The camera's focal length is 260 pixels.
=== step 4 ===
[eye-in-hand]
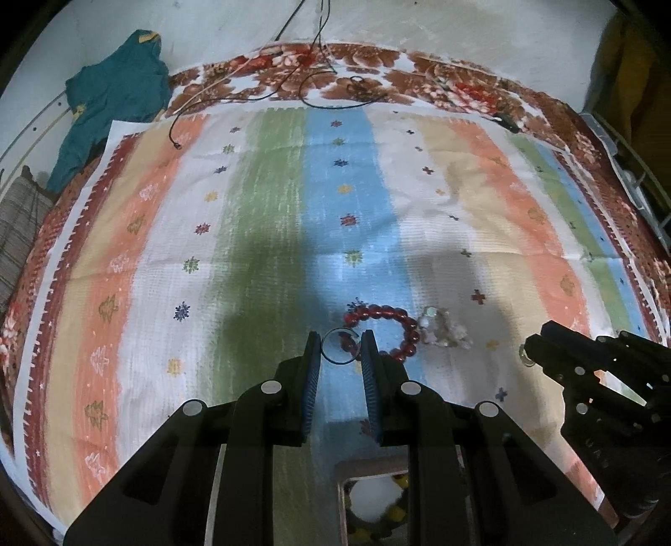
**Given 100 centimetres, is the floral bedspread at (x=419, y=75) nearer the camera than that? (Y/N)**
Y

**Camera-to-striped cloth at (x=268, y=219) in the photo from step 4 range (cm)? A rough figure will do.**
31

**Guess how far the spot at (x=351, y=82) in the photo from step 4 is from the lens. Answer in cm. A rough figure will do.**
54

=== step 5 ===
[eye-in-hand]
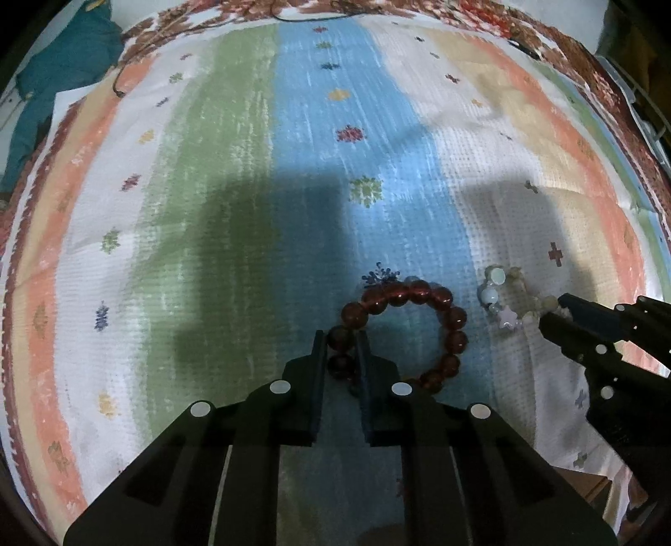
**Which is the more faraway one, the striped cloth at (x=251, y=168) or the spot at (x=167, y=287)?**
striped cloth at (x=251, y=168)

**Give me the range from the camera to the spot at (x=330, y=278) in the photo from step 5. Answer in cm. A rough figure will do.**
14

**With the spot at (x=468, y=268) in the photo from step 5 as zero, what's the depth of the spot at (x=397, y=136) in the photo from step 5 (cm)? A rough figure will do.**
3

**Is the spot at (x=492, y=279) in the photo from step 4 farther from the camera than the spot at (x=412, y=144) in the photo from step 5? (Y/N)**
Y

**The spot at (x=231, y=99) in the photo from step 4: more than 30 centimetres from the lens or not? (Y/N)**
Y

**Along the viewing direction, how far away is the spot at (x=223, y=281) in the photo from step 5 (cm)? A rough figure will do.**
13

